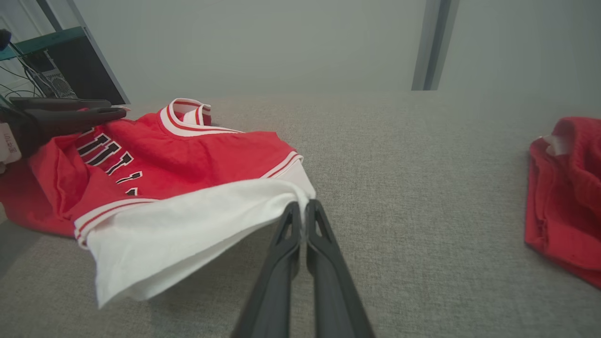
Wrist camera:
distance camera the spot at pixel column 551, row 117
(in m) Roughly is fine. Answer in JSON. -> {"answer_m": 0.27}
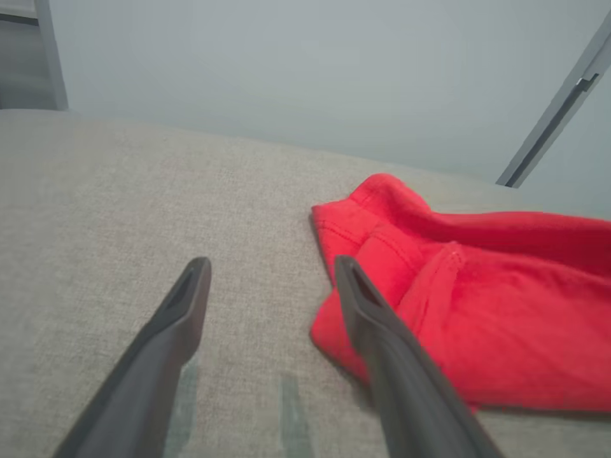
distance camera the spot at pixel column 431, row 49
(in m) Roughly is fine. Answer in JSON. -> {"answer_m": 0.55}
